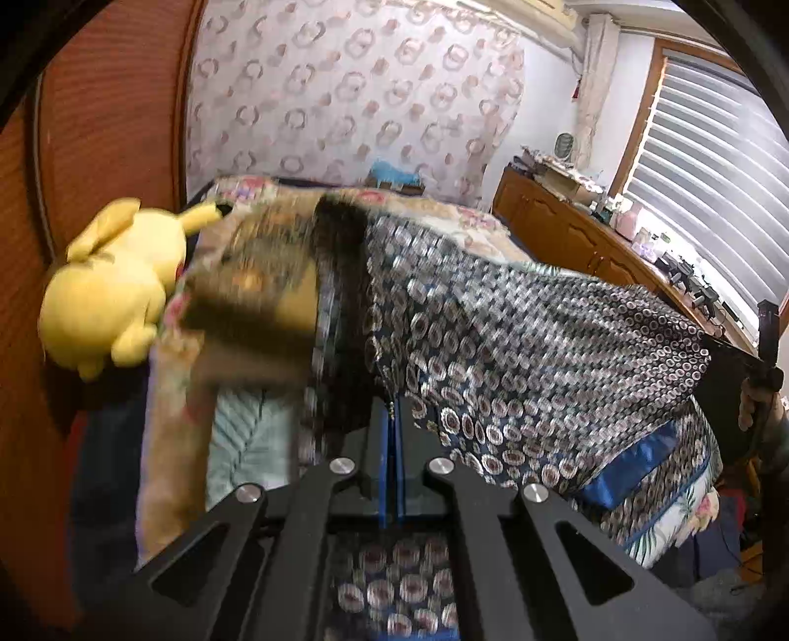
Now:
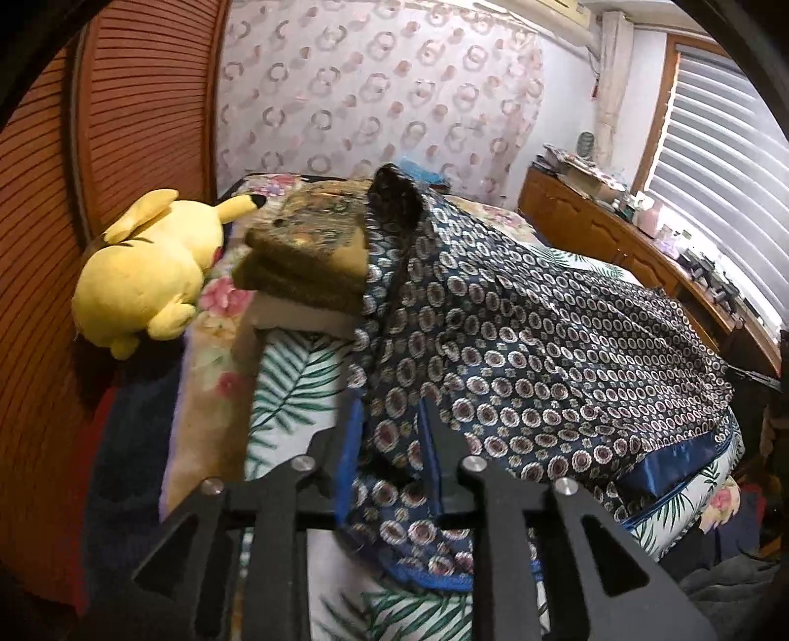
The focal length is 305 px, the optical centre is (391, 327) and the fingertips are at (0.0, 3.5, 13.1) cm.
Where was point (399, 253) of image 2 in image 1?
[351, 291]
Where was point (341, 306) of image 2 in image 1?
[291, 352]
